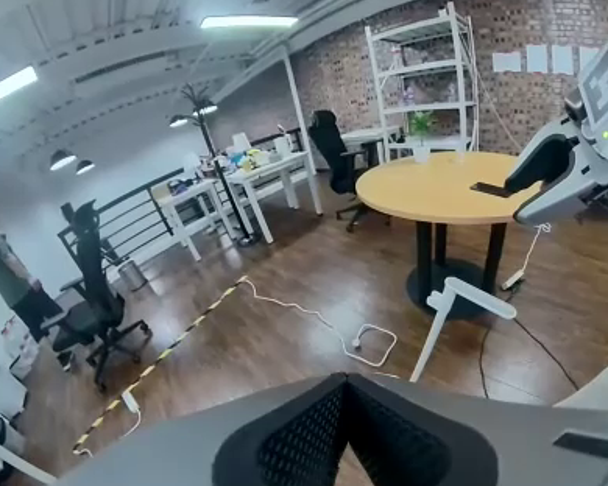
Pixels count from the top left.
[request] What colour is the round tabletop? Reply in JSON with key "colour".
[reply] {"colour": "light brown"}
[request] in the picture how much farther away the point at column 474, row 246 is than the spot at column 477, row 295
Round it.
[reply] 1.2 m
[request] Taking depth into account, what's the distance between the point at column 551, row 214 and the spot at column 477, row 295? Round it.
[reply] 0.2 m
[request] the point at column 282, row 120 or the point at column 192, row 193 nearer to camera
[reply] the point at column 192, row 193
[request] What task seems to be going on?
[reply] A robot gripper seems to be handling a dark, flat object at the round table.
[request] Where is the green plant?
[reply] The green plant is in a white pot on the round table.
